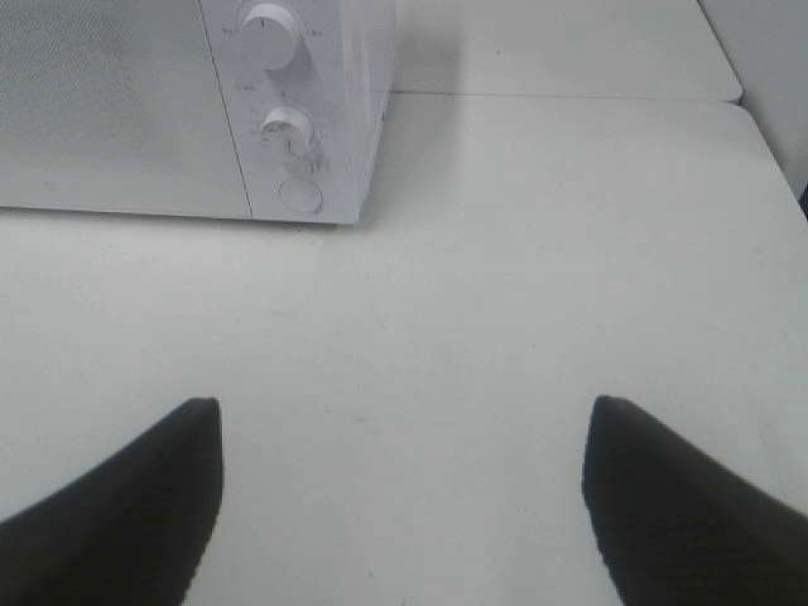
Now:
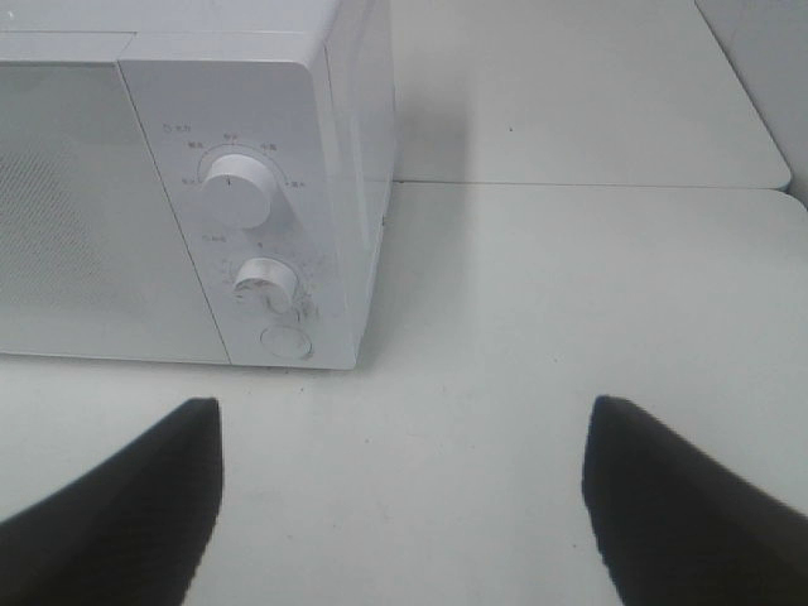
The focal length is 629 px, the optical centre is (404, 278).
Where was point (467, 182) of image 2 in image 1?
[457, 93]
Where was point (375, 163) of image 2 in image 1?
[378, 54]
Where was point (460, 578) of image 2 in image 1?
[442, 368]
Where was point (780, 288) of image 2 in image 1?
[724, 175]
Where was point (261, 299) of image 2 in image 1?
[283, 143]
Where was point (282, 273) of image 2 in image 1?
[300, 119]
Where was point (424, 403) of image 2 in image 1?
[416, 253]
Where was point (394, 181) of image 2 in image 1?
[393, 90]
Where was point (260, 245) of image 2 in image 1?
[283, 94]
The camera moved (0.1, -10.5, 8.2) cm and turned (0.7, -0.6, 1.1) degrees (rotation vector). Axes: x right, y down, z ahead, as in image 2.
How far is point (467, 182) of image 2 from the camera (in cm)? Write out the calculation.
In image 1: (457, 93)
Lens distortion: small
Corrected for the turn = (457, 93) rotated by (-0.7, 0.6, -1.1) degrees = (460, 100)
Disparity in y = 100 - 182 = -82 px
Pixels from centre = 100 - 278 = -178 px
Depth = (focal length * move down - pixels from centre * move ahead) / disparity = (629 * (-10.5) - (-178) * 8.2) / (-82) = (-6604.5 - (-1459.6)) / (-82) = -5144.9 / (-82) = 62.7 cm
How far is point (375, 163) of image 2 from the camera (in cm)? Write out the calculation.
In image 1: (378, 54)
Lens distortion: small
Corrected for the turn = (378, 54) rotated by (-0.7, 0.6, -1.1) degrees = (380, 63)
Disparity in y = 63 - 163 = -100 px
Pixels from centre = 63 - 278 = -215 px
Depth = (focal length * move down - pixels from centre * move ahead) / disparity = (629 * (-10.5) - (-215) * 8.2) / (-100) = (-6604.5 - (-1763)) / (-100) = -4841.5 / (-100) = 48.4 cm
